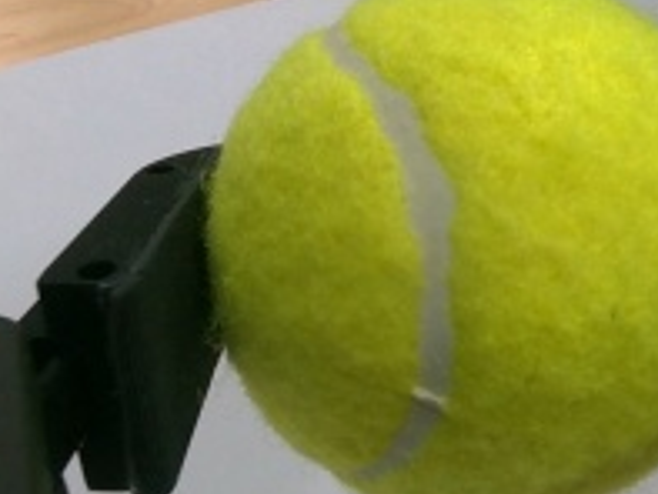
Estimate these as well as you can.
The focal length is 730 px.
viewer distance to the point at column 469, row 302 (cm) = 7
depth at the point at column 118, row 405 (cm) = 8
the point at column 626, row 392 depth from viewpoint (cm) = 7
